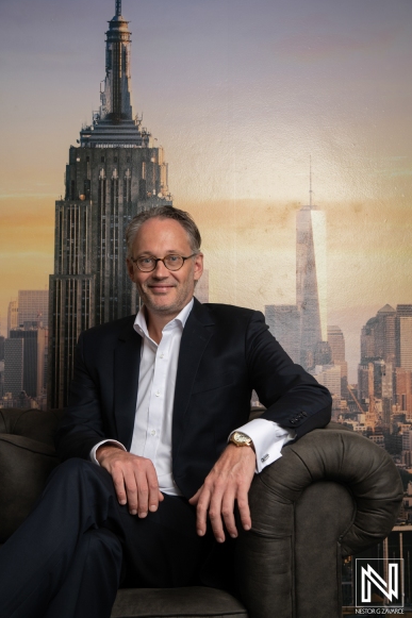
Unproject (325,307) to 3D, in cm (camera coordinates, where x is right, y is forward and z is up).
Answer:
(54, 289, 0)

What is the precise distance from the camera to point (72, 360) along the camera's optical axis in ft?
9.73

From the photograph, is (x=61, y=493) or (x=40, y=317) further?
(x=40, y=317)

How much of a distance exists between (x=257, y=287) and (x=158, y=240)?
33.2 inches

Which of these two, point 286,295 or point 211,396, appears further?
point 286,295

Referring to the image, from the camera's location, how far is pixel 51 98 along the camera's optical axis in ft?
9.81

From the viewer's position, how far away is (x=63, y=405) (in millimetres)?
2952

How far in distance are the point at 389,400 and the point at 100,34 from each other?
216 cm

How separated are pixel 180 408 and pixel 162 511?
32 cm

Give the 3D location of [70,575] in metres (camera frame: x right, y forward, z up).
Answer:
(-0.32, 1.50, -0.63)

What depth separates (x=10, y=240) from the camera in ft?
9.67

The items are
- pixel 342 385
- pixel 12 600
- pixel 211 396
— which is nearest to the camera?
pixel 12 600

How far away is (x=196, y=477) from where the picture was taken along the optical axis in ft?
6.38

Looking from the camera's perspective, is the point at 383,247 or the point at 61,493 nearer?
the point at 61,493

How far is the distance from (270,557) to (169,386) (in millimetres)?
679

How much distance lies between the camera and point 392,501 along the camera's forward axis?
5.76 feet

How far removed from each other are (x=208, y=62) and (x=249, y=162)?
513 mm

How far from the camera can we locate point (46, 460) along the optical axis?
2139 mm

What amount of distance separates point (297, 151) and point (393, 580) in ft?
6.45

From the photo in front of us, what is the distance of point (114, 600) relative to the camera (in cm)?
163

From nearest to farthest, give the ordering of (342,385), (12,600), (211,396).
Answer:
(12,600)
(211,396)
(342,385)

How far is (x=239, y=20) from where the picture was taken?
2961 millimetres

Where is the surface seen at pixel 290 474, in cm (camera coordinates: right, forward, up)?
(22, 166, -44)
